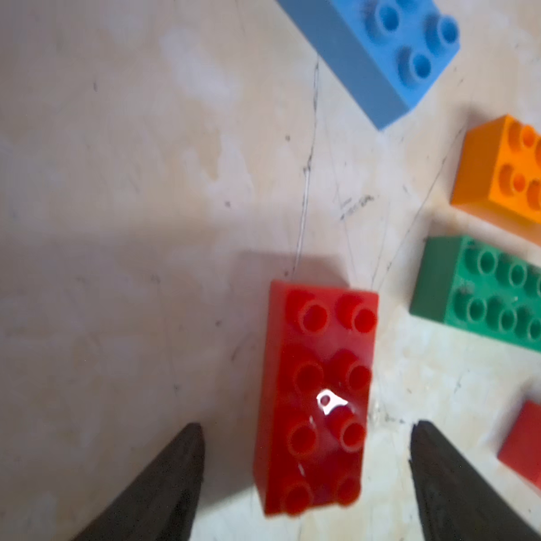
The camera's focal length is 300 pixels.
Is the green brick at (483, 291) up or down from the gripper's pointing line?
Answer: up
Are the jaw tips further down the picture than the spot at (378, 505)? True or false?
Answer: false
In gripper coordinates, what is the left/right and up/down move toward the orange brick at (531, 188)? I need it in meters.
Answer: right 0.088 m, up 0.060 m
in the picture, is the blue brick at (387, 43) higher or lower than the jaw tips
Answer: higher
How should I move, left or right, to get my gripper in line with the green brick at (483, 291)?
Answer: right
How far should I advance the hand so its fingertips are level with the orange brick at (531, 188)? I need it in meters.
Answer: 0.056 m
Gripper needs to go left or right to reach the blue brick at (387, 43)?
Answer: right
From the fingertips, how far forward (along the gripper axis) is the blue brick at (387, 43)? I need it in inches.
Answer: 2.0 in
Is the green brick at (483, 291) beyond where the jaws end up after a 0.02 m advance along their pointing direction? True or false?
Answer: true
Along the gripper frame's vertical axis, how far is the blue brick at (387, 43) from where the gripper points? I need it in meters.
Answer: up 0.103 m
